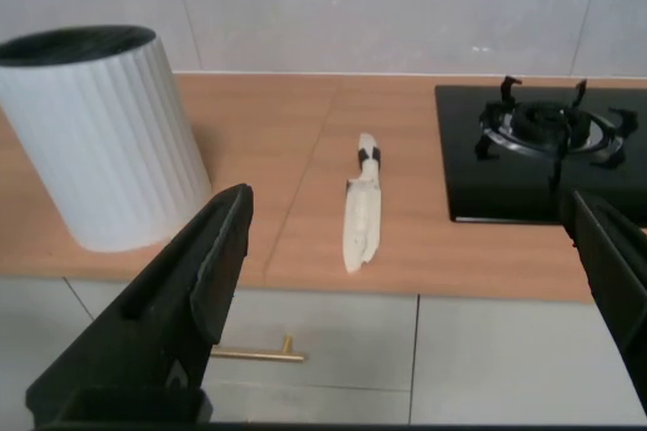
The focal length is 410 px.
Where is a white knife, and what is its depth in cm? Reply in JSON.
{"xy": [361, 215], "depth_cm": 45.2}
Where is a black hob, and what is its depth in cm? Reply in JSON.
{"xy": [581, 159], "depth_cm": 56.8}
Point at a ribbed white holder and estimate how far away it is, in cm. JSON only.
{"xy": [100, 134], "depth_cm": 36.2}
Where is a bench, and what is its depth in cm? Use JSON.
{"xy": [270, 240], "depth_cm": 44.0}
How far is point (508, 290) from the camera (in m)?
0.400
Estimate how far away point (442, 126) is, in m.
0.630
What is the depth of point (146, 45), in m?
0.380
